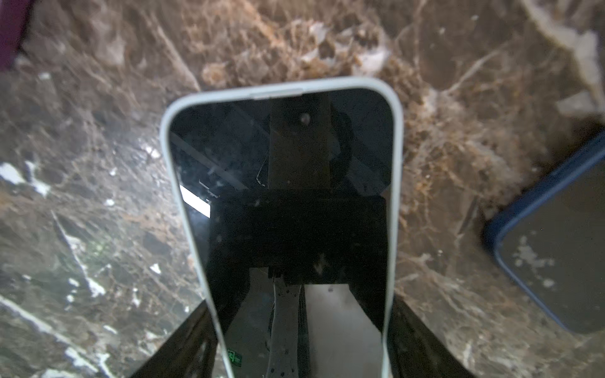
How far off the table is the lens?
Around 8.1 cm
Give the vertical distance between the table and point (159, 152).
Around 0.0 cm
